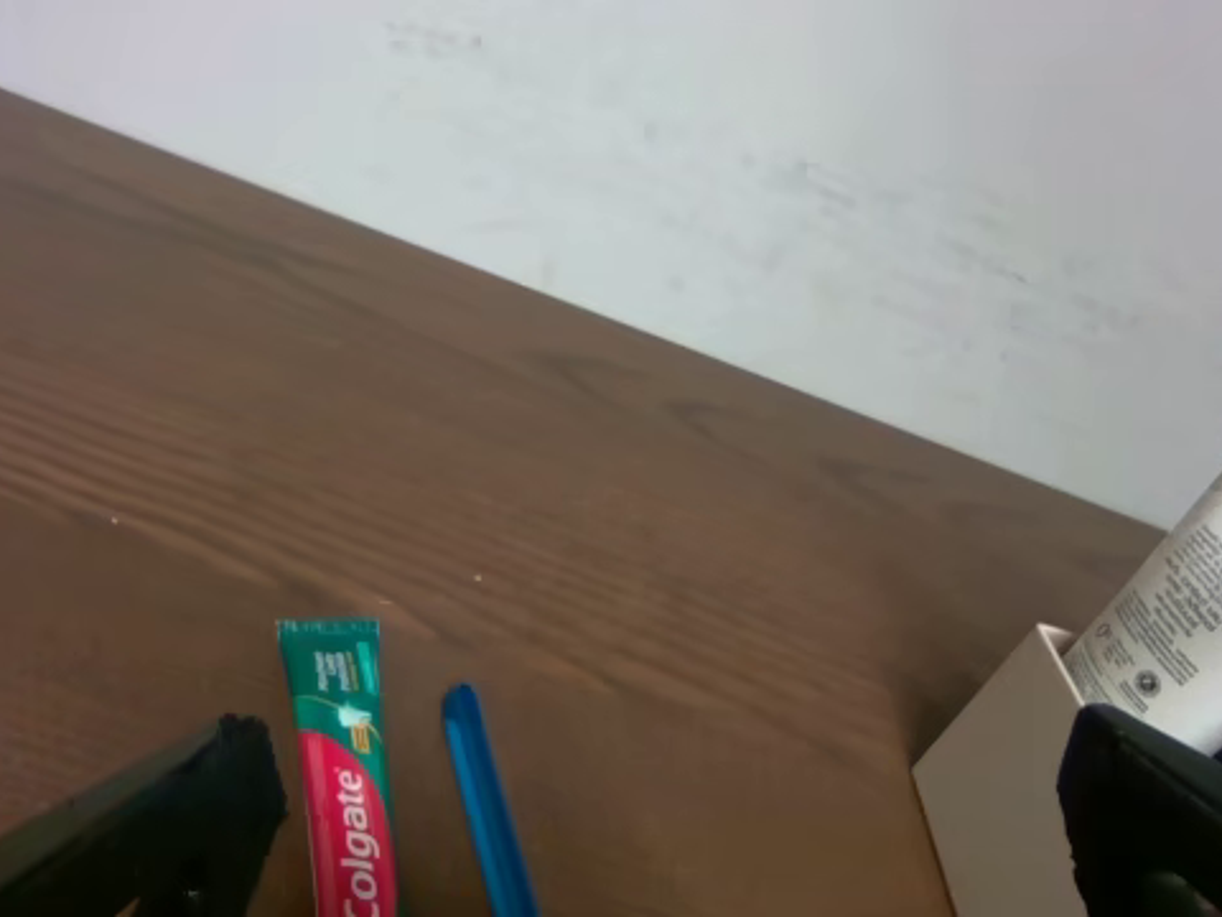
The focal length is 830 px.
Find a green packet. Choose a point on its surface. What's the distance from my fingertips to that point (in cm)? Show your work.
Where the fingertips would meet: pixel (650, 753), depth ≈ 9.5 cm
Green packet: pixel (329, 648), depth ≈ 27.3 cm
Forward = object depth - fingertip depth = 27.3 - 9.5 = 17.8 cm
Right of the fingertips ≈ -10.8 cm
Down from the fingertips ≈ 2.8 cm
Straight-line distance = √(forward² + right² + down²) = √(17.8² + (-10.8)² + 2.8²) = 21.0 cm
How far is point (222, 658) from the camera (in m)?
0.271
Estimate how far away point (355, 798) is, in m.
0.230
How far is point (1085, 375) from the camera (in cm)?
61.7
